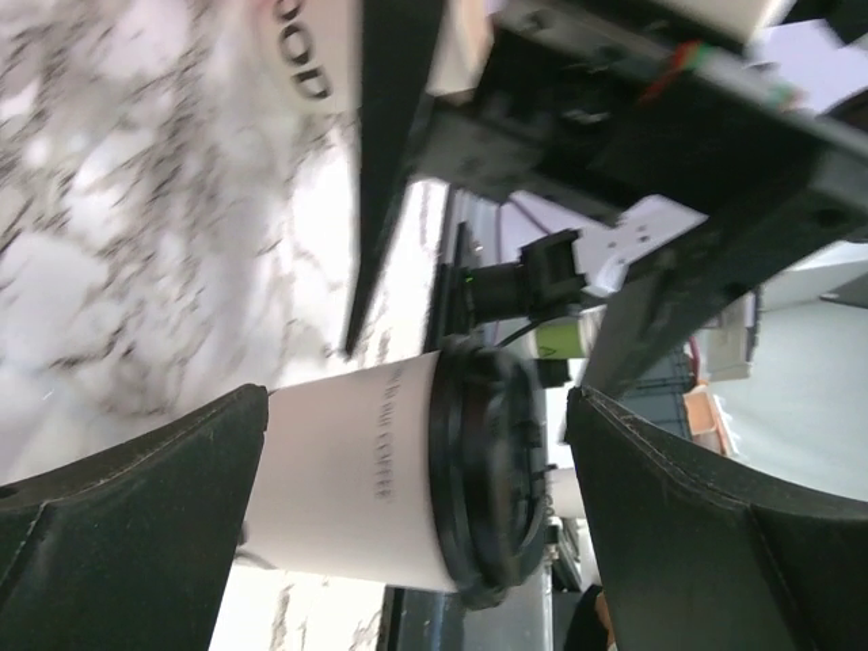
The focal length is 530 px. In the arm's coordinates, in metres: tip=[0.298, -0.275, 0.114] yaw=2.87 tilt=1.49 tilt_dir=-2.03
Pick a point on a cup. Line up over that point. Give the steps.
Cup: pixel (360, 475)
Where the gripper would land: (147, 438)
Gap right in the picture ≈ 0.009 m
Gap up in the picture ≈ -0.018 m
Picture right, in the arm's axes = (cos(yaw), sin(yaw)) = (cos(2.87), sin(2.87)) = (-0.963, 0.268)
Picture up, in the arm's axes = (-sin(yaw), cos(yaw)) = (-0.268, -0.963)
Move = gap right × picture right + gap up × picture up = 0.009 × (-0.963, 0.268) + (-0.018) × (-0.268, -0.963) = (-0.004, 0.020) m
Target = tip + move = (0.298, -0.275) + (-0.004, 0.020) = (0.294, -0.255) m
Length of the move = √((-0.004)² + 0.020²) = 0.02040 m
Lined up to begin with (within 0.02 m)? 0.02040 ≥ 0.02, so no
